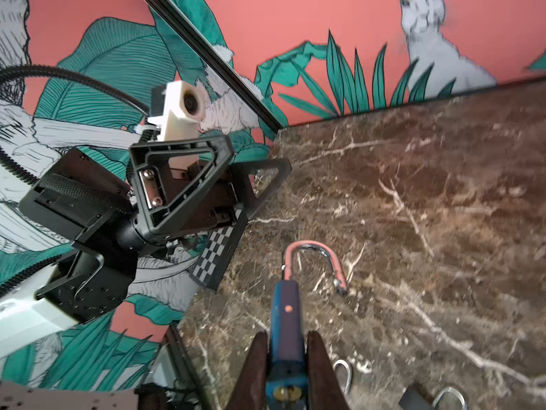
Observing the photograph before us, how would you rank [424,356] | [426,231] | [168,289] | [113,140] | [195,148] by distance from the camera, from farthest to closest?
[168,289], [113,140], [426,231], [424,356], [195,148]

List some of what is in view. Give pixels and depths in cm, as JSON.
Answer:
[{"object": "brass keyway", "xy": [287, 390], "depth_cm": 6.1}, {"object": "table", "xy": [473, 213], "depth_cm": 30.7}, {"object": "blue padlock", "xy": [287, 312], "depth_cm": 8.8}]

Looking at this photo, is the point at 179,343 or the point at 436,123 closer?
the point at 436,123

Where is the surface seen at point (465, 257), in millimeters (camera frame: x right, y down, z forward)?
(258, 65, 290)

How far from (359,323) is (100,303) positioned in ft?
1.124

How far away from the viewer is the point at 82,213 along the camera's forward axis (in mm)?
223

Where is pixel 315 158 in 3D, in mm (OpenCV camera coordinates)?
(116, -116, 618)

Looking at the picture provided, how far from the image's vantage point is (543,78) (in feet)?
1.093

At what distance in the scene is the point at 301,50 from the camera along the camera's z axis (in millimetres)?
550

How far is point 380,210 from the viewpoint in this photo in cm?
40.9

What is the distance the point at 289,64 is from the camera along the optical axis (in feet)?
1.993

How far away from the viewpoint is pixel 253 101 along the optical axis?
0.805m

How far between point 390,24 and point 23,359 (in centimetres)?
104.1

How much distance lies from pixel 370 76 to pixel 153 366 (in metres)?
0.951

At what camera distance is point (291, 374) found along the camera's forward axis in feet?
0.216

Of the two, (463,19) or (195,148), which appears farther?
(463,19)

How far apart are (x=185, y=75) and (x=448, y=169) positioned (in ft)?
2.313

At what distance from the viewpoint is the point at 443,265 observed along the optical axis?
304 millimetres
